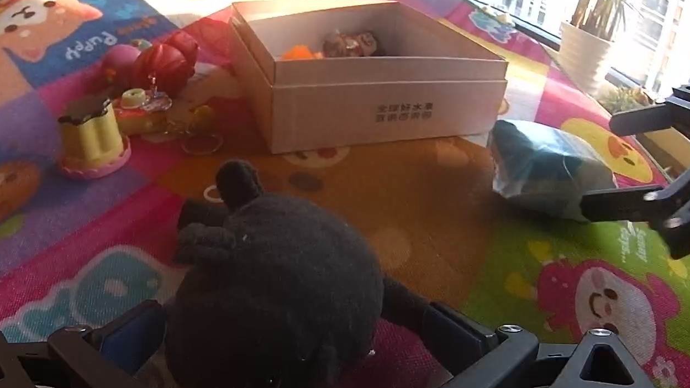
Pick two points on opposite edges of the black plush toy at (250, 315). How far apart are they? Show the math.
Physical size ≈ 7.4 cm
Opposite edges: (181, 385), (344, 222)
Size in the image = √((344 − 181)² + (385 − 222)²) = 231 px
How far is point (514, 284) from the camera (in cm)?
19.9
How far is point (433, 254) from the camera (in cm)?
21.6
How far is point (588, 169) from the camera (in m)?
0.202
